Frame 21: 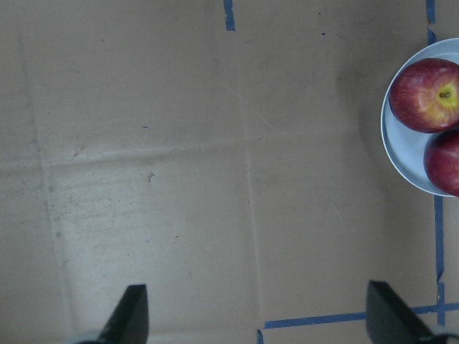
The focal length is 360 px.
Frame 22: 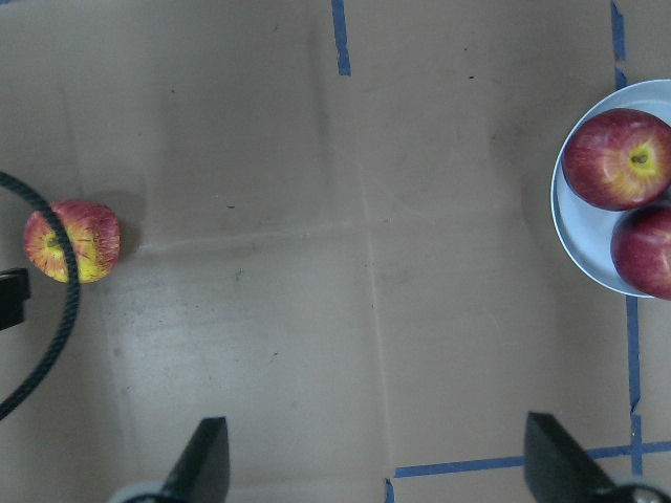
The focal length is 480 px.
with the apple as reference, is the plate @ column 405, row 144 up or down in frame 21 Down
